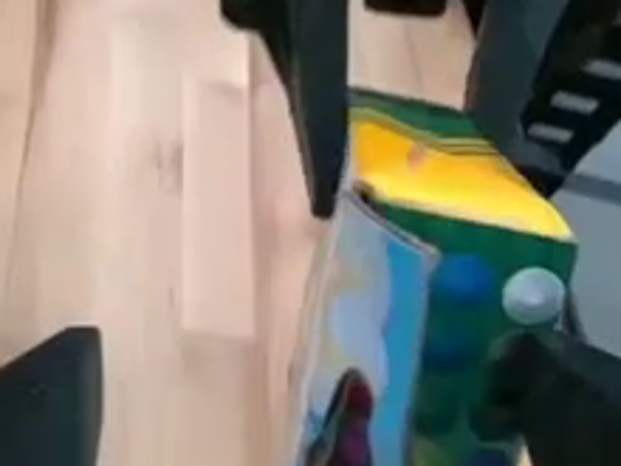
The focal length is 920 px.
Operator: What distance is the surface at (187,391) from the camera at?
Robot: ~453 millimetres
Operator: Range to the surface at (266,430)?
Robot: ~457 millimetres
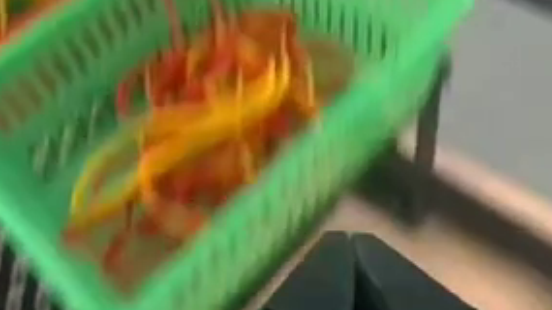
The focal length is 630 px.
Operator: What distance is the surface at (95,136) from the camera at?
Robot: ~247 millimetres
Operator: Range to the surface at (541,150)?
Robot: ~1309 millimetres
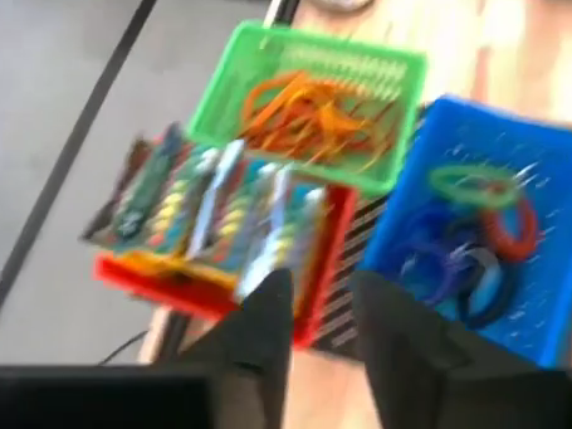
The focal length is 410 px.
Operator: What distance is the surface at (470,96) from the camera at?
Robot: ~490 millimetres
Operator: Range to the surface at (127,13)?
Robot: ~1806 millimetres
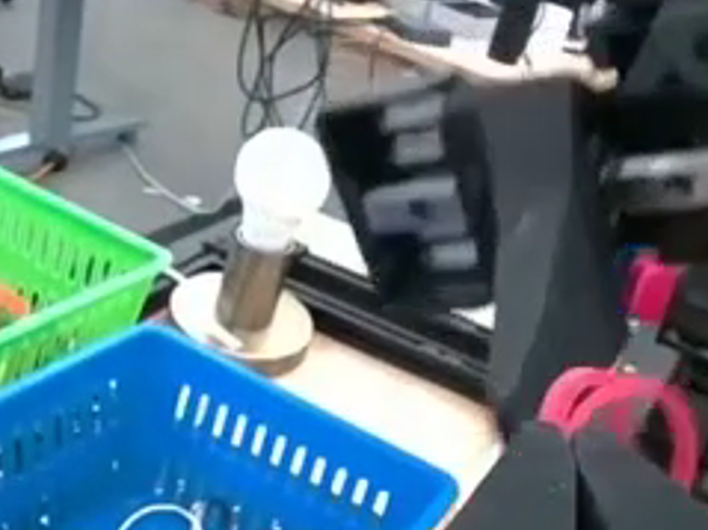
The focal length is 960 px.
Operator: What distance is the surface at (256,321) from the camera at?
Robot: ~652 millimetres
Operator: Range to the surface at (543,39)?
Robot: ~2019 millimetres
